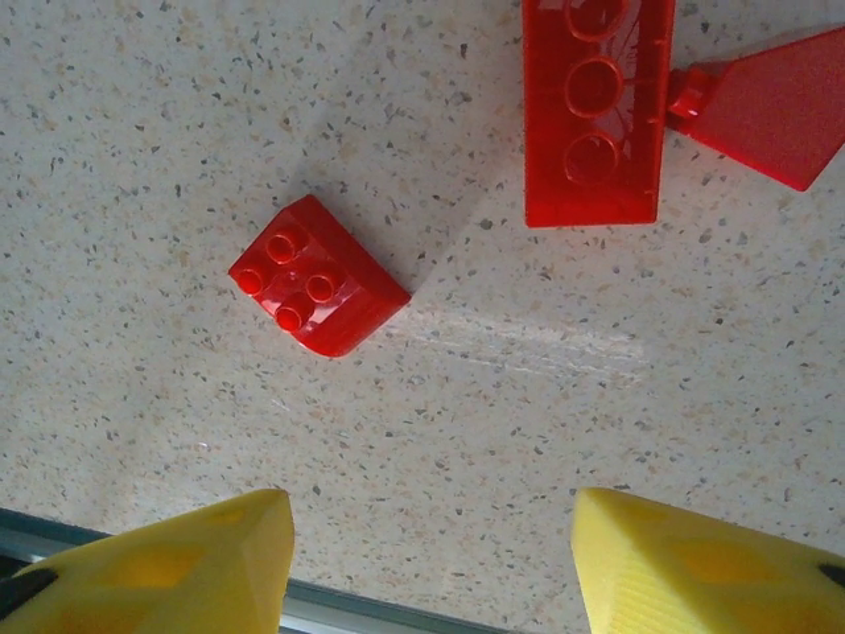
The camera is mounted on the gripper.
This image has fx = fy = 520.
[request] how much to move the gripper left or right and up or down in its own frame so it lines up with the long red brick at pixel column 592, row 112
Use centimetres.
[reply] Right 3.7 centimetres; up 6.3 centimetres
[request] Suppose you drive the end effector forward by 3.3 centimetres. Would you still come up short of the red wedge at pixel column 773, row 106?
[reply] Yes
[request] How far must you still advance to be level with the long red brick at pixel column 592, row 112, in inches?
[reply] 2.4 inches
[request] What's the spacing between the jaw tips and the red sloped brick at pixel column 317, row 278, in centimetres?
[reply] 8.3 centimetres
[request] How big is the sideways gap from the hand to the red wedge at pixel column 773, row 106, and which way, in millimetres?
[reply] Right 69 millimetres
